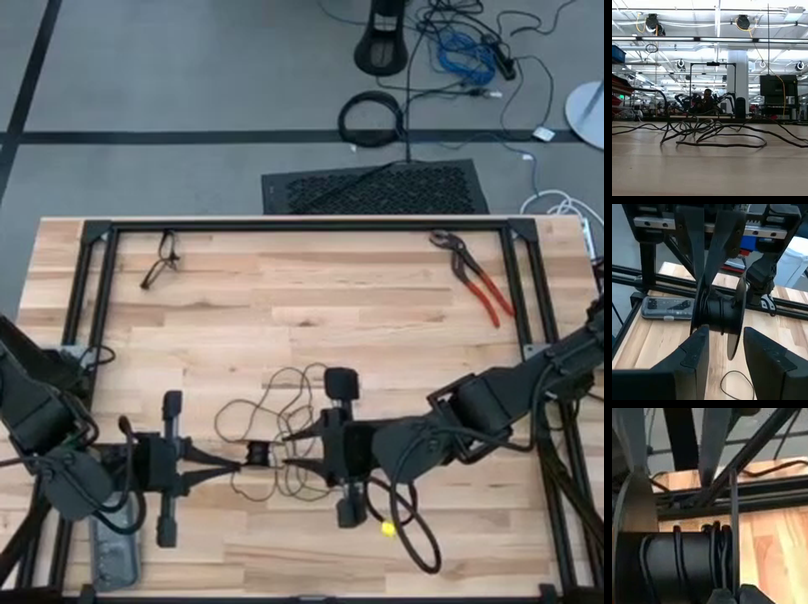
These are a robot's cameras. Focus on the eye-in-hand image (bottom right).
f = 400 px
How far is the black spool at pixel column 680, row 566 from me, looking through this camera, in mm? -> 129 millimetres
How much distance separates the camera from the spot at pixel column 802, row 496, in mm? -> 720 millimetres
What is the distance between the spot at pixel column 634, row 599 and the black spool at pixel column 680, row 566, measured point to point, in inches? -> 0.8 inches
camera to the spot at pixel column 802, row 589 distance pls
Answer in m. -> 0.549 metres
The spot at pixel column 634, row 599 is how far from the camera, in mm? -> 131 millimetres
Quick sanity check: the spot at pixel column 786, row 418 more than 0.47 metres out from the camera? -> Yes
